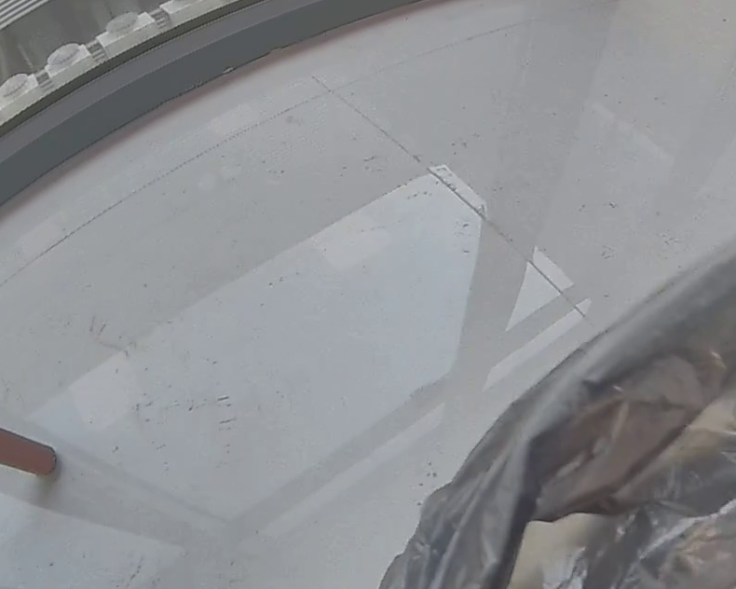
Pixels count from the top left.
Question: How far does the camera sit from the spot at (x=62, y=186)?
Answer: roughly 53.9 centimetres

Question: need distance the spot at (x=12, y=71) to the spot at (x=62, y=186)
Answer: roughly 16.7 centimetres

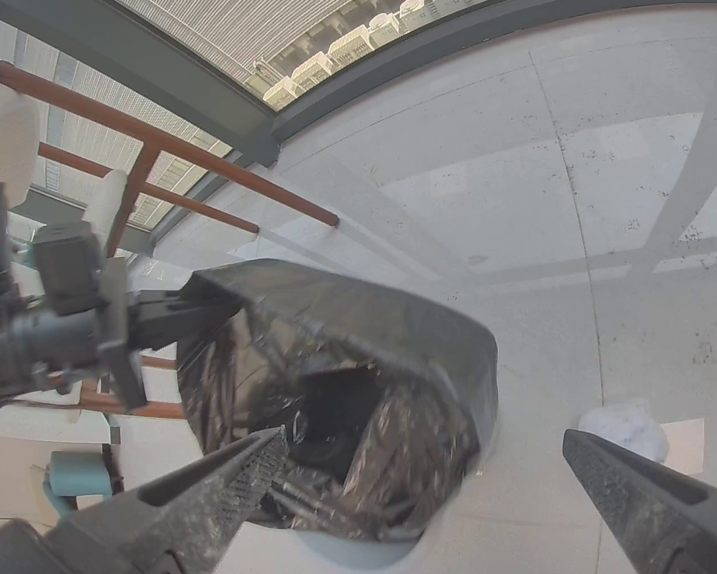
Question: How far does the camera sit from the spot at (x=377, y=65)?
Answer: roughly 61.1 centimetres

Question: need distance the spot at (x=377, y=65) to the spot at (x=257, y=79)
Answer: roughly 38.1 centimetres

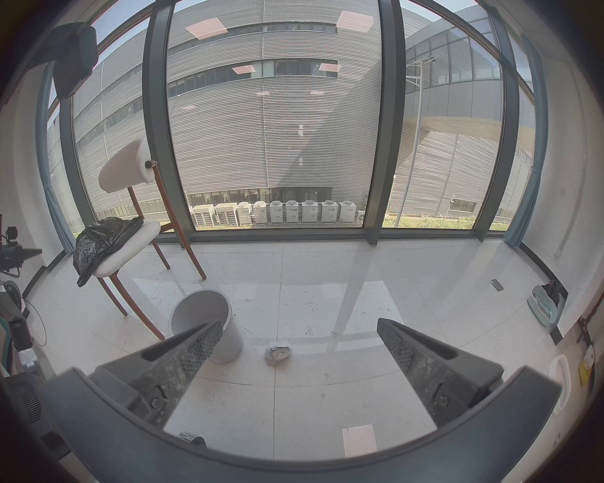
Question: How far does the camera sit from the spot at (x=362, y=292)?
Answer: roughly 81.4 centimetres

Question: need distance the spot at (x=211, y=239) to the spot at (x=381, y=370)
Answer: roughly 130.6 centimetres

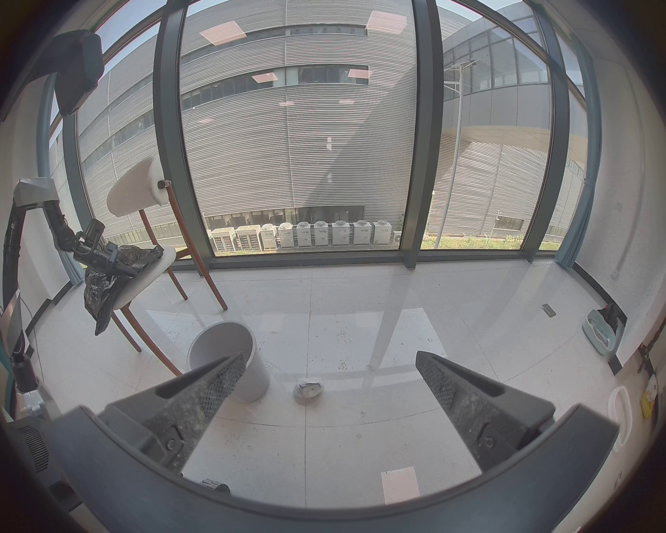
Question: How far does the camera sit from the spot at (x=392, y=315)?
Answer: roughly 84.3 centimetres

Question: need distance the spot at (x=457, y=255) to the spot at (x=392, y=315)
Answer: roughly 83.6 centimetres

